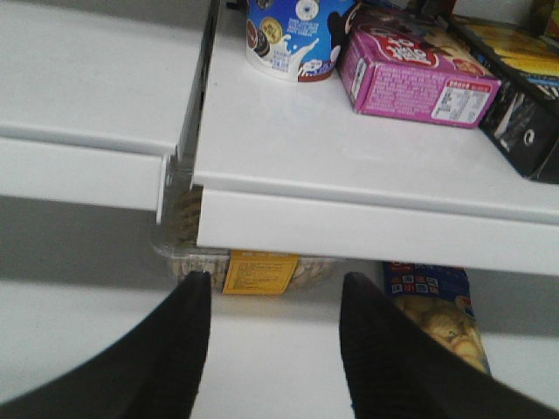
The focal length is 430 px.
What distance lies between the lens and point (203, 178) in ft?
0.654

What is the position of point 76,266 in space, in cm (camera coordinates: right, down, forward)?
(-24.1, 8.3, 50.9)

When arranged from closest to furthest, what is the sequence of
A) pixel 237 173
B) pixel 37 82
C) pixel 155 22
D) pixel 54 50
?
1. pixel 237 173
2. pixel 37 82
3. pixel 54 50
4. pixel 155 22

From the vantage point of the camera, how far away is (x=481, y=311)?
0.576 metres

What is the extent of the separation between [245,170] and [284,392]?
1.034 ft

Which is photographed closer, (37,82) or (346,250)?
(346,250)

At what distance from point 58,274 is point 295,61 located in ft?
1.247

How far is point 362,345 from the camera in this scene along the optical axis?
9.6 cm

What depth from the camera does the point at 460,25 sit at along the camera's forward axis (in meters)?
0.353

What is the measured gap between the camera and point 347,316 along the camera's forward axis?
4.32 inches

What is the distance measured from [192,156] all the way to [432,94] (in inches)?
6.13

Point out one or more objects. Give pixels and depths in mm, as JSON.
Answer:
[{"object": "blue cup", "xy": [293, 36], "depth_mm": 281}, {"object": "pink box", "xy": [410, 65], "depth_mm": 265}]

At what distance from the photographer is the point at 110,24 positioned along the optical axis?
0.324 m

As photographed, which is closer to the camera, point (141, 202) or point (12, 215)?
point (141, 202)

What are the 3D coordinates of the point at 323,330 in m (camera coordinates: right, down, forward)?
(0.050, 0.157, 0.504)

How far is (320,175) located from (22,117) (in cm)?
14.7

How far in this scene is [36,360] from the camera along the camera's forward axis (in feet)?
1.368

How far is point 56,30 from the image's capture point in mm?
294
